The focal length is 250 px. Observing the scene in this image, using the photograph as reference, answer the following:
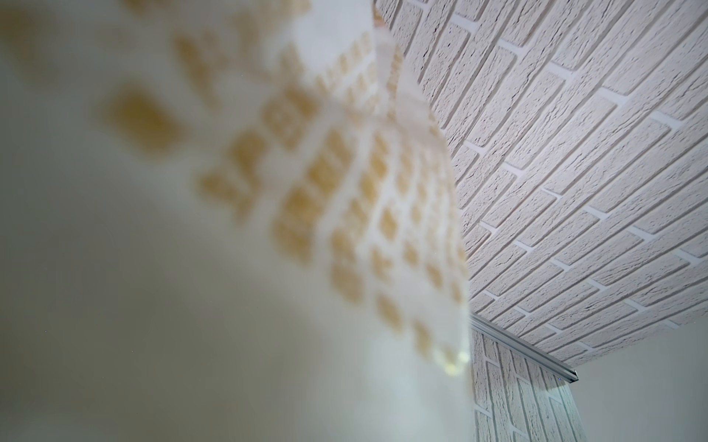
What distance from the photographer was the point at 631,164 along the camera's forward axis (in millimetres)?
466

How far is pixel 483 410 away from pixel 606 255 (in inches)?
16.98

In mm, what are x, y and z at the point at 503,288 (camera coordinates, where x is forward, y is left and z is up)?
(693, -445, -186)

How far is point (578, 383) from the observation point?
692 millimetres

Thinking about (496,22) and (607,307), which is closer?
(496,22)

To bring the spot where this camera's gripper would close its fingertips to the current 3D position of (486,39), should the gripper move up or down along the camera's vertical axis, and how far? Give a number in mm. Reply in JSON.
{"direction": "up", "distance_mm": 357}

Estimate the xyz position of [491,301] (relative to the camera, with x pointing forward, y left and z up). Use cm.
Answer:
(73.1, -43.5, -23.1)

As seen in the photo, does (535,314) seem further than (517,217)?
Yes

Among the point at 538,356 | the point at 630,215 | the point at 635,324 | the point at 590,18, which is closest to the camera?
the point at 590,18

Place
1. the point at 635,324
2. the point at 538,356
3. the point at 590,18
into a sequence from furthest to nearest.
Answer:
1. the point at 538,356
2. the point at 635,324
3. the point at 590,18

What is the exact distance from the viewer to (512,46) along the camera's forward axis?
44.7 centimetres

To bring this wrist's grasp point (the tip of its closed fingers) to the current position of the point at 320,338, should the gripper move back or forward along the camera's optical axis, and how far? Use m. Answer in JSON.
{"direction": "back", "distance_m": 0.037}

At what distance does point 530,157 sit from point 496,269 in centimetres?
29.0

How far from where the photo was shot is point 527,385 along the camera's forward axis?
66.0cm

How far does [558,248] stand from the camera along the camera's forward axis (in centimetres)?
58.4

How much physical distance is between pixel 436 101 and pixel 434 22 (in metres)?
0.130

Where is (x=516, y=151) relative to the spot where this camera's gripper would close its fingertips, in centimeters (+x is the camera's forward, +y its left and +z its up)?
(42.7, -36.1, 18.1)

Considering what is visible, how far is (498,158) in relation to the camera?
53.9cm

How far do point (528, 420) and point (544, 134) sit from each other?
615mm

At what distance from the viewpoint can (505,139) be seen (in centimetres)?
52.0

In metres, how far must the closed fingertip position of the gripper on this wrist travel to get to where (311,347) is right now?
0.046

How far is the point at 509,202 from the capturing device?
0.573 m

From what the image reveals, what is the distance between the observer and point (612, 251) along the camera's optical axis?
21.54 inches

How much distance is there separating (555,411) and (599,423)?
9.9 centimetres

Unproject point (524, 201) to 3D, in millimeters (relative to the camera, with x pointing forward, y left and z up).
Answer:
(561, -409, 34)

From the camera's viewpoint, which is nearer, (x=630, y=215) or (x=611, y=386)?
(x=630, y=215)

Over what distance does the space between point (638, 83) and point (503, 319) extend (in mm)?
597
